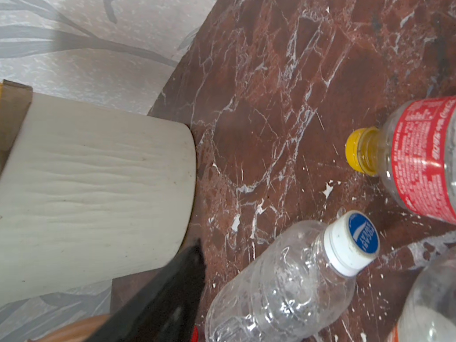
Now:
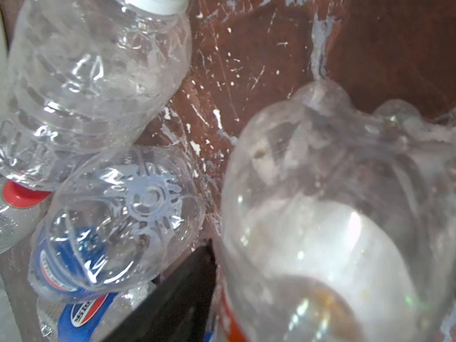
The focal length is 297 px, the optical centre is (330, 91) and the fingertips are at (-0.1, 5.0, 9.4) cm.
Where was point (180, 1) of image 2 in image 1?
[363, 269]
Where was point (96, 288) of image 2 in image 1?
out of view
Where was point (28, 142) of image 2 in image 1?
[243, 336]
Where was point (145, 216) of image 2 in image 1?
out of view
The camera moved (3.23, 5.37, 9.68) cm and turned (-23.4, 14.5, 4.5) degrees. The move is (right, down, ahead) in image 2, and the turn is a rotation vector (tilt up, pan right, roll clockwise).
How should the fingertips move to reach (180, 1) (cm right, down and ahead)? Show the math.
Match in image 1: (363, 269)
Lens distortion: small, but non-square pixels can throw off triangulation
Estimated depth ≈ 11.2 cm
Right of the camera ≈ -5.7 cm
Down from the camera ≈ -3.2 cm
From the fingertips = (right, down, depth) − fingertips = (-5.7, -3.2, 11.2) − (-0.1, 5.0, 9.4) = (-5.6, -8.2, 1.8) cm
Would the fingertips close on that exact spot? no
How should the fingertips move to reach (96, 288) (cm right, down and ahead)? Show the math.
Match in image 1: out of view, so can't triangulate
Estimated depth ≈ 14.1 cm
Right of the camera ≈ -11.2 cm
Down from the camera ≈ 8.8 cm
From the fingertips = (right, down, depth) − fingertips = (-11.2, 8.8, 14.1) − (-0.1, 5.0, 9.4) = (-11.1, 3.8, 4.7) cm
Would the fingertips close on that exact spot? no
